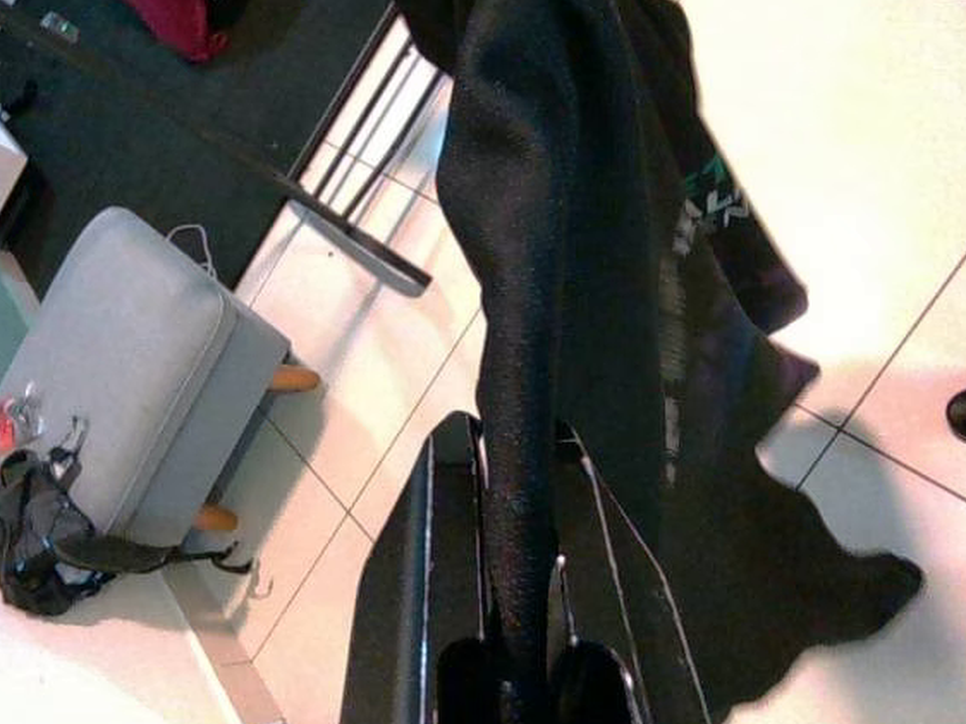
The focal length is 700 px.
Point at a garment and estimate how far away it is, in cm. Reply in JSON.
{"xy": [544, 45], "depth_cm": 10.6}
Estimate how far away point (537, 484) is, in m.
0.077
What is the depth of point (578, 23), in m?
0.110
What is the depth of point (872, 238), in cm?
89.3
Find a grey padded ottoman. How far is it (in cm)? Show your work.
Pixel: (141, 392)
Edge pixels: (72, 494), (198, 266)
Span in pixels = √((198 - 72)² + (494 - 266)²) = 260 px
Actual span ≈ 40.5 cm
Depth = focal length × actual span / span in pixels = 700 × 40.5 / 260 = 109.0 cm
